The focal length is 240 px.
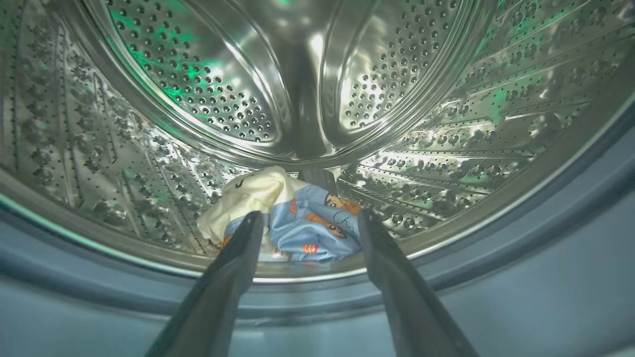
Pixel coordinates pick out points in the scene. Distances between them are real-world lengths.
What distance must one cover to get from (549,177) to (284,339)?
17.8cm

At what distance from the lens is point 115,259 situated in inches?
6.02

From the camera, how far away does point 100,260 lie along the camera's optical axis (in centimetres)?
14.7

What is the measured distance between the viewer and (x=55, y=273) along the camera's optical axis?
0.405 ft

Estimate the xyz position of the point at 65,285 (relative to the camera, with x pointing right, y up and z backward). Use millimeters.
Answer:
(-135, -62, -122)

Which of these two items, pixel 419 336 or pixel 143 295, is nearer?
pixel 419 336

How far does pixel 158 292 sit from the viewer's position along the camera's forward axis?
0.489 feet

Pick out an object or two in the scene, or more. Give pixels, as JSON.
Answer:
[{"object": "steel drum", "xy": [198, 74]}]

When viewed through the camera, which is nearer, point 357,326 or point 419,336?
point 419,336

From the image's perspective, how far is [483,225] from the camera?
147 mm

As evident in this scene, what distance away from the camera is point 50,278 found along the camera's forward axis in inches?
4.71

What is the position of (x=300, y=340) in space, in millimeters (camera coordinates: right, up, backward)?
(-8, -101, -141)

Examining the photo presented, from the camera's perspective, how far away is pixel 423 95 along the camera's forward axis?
12.74 inches

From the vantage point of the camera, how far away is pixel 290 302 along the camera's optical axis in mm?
159

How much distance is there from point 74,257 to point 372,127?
33.6 centimetres

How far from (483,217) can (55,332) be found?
237 millimetres

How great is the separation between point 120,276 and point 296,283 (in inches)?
4.36
